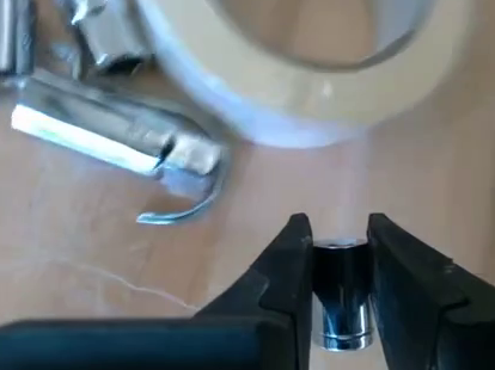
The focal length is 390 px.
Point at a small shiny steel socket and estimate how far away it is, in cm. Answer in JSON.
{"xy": [342, 273], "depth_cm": 9.0}
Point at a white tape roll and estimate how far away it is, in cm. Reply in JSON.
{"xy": [297, 105], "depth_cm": 11.3}
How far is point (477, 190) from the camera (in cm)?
17.4
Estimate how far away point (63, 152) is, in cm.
12.7
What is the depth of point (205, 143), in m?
0.12
